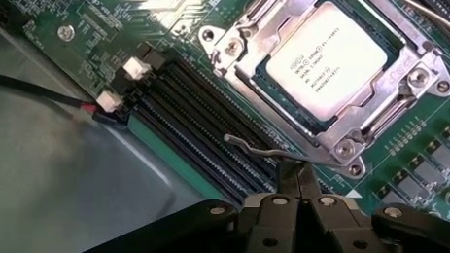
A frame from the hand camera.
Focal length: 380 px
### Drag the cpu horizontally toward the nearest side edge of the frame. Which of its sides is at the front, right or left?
right

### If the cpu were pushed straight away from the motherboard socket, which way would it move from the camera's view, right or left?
right

